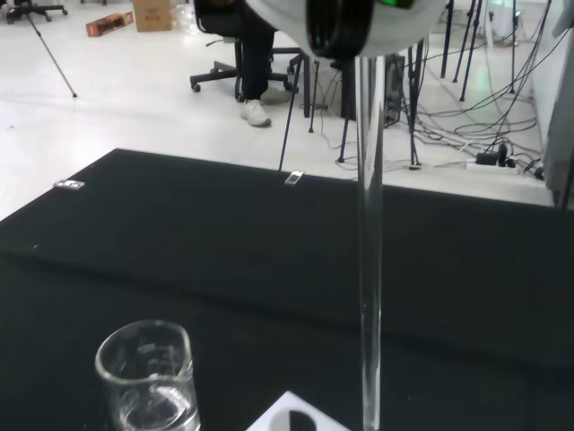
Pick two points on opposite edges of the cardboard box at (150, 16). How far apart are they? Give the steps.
Physical span ≈ 33.4 cm
Endpoints: (134, 16), (172, 16)
Span in the image = 172 - 134 = 38 px
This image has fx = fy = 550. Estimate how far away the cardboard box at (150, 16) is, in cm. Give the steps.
Depth = focal length * physical span / span in the image = 550 * 33.4 / 38 = 483.4 cm
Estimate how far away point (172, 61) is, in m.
4.321
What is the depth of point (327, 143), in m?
2.913
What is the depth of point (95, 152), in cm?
285.6
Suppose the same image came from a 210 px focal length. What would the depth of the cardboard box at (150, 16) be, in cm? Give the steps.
Depth = focal length * physical span / span in the image = 210 * 33.4 / 38 = 184.6 cm
